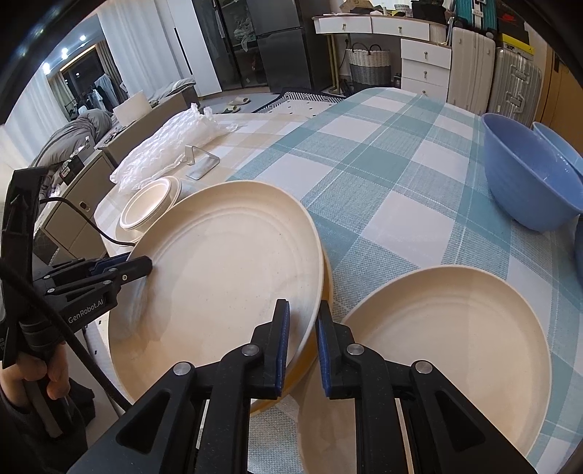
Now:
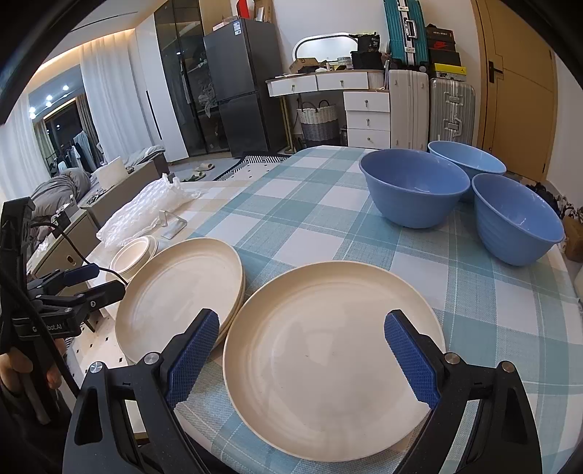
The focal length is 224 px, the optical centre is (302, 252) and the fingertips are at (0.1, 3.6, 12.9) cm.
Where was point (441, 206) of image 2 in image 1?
[565, 216]
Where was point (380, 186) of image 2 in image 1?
[519, 169]
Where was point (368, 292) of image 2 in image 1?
[493, 320]
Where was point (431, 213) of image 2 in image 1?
[552, 219]
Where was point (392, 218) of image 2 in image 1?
[507, 207]
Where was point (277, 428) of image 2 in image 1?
out of view
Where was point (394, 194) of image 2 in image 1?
[532, 185]
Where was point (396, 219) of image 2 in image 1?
[512, 210]
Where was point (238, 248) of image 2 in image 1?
[306, 208]
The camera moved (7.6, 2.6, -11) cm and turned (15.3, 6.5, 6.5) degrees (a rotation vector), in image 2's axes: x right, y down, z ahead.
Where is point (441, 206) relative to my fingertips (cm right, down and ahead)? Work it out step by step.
In image 1: (565, 216)
Lens distortion: too large to triangulate
Estimated depth ≈ 24.6 cm
Right of the camera ≈ 18.1 cm
Down from the camera ≈ -6.1 cm
Offset = (right, down, depth) - fingertips = (18.1, -6.1, 24.6) - (0.1, 3.6, 12.9) = (18.0, -9.7, 11.7) cm
Between the fingers? no
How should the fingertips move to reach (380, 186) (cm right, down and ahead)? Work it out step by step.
In image 1: (519, 169)
Lens distortion: too large to triangulate
Estimated depth ≈ 26.6 cm
Right of the camera ≈ 10.0 cm
Down from the camera ≈ -8.5 cm
Offset = (right, down, depth) - fingertips = (10.0, -8.5, 26.6) - (0.1, 3.6, 12.9) = (9.9, -12.1, 13.7) cm
Between the fingers? no
